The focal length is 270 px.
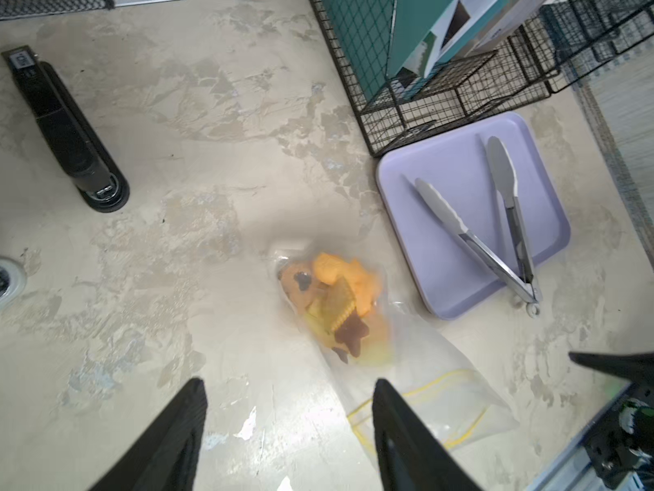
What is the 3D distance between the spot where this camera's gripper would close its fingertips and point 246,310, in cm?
20.5

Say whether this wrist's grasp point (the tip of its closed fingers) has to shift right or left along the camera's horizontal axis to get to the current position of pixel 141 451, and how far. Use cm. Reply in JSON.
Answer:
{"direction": "left", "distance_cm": 3.2}

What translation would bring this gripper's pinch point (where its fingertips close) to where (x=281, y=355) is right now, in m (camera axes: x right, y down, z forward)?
(-0.039, 0.062, 0.198)

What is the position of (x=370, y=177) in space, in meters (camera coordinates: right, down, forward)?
(0.055, -0.084, 0.368)

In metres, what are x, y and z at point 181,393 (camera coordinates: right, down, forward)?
(-0.045, 0.043, 0.081)

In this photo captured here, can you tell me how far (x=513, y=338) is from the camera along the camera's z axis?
419mm

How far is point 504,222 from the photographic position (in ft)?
1.460

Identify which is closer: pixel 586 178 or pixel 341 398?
pixel 341 398

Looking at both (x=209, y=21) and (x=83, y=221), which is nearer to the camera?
(x=83, y=221)

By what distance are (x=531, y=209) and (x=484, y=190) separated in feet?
0.303

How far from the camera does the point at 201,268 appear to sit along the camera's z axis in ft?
0.897

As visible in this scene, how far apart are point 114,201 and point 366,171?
11.42 inches

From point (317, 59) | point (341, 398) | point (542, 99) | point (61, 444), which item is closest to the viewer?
point (61, 444)

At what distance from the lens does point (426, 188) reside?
1.242 feet

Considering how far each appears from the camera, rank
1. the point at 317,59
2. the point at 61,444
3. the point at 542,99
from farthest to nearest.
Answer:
the point at 542,99 > the point at 317,59 > the point at 61,444

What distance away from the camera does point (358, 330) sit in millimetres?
297

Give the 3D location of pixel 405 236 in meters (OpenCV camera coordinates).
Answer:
(0.100, -0.011, 0.375)

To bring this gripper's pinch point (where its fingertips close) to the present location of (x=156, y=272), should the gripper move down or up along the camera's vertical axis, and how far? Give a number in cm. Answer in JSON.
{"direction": "up", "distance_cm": 2.3}

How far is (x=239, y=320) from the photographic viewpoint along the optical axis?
11.08 inches

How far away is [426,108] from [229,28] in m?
0.288

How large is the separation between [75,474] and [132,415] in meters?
0.057

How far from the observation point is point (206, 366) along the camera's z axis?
26.4 cm

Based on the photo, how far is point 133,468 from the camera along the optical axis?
57mm

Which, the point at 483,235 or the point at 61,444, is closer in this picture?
the point at 61,444

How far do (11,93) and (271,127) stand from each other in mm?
256

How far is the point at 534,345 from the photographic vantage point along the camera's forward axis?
43.1 centimetres

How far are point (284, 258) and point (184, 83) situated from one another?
0.219 m
